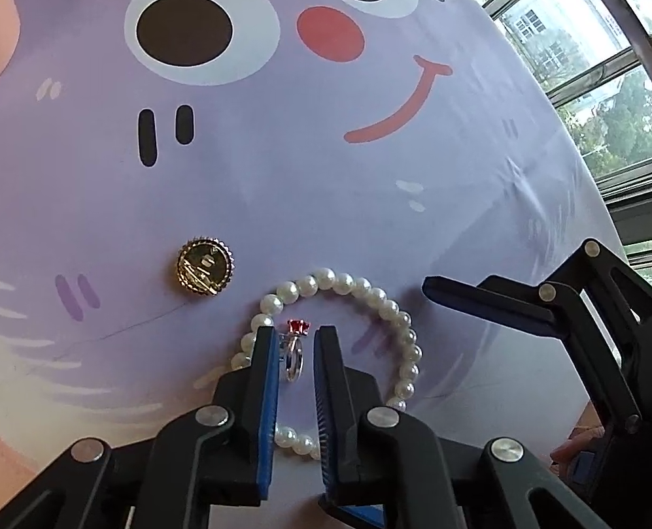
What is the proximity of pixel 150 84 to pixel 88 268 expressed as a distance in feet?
0.240

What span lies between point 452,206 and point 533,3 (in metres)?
0.309

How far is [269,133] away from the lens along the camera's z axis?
0.148 metres

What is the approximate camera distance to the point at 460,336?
0.175 metres

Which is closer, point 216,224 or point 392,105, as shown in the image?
point 216,224

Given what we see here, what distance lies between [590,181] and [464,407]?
0.187 meters

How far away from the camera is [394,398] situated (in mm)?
155

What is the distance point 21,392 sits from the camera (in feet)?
0.339

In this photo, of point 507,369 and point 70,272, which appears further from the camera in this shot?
point 507,369

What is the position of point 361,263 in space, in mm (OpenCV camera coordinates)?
(14, 0, 158)

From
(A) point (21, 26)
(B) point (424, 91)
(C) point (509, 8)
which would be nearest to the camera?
(A) point (21, 26)

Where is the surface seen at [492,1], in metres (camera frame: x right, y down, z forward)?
(0.186, -0.274, 0.335)

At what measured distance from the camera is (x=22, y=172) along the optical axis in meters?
0.110

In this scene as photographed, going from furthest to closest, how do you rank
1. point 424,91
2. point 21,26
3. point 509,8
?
point 509,8 → point 424,91 → point 21,26

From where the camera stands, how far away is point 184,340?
129 mm

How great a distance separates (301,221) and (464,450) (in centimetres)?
10.1

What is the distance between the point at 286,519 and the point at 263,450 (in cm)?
9.0

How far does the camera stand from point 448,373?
17.0cm

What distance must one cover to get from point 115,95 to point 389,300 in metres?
0.132

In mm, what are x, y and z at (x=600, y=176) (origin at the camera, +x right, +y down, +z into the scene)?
(327, -97, 386)

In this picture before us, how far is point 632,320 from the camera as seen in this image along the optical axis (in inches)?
4.60

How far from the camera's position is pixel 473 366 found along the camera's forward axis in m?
0.176

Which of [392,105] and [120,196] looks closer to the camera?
[120,196]
